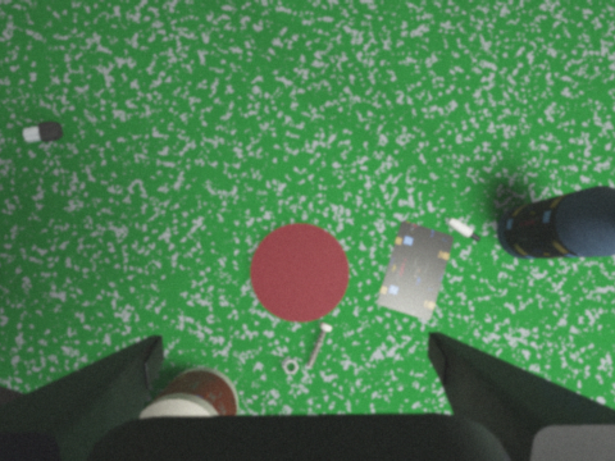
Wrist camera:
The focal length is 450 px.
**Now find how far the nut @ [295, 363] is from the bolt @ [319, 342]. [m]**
0.030 metres or so.

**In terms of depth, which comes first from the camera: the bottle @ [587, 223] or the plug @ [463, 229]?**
That would be the bottle.

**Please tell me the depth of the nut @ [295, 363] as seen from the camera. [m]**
I'd estimate 0.425 metres.

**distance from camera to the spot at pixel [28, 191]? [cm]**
43.2 centimetres.

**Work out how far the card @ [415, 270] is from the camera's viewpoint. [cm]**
The camera is 44.3 centimetres from the card @ [415, 270].

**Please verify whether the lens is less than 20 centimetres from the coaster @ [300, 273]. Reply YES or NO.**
NO.

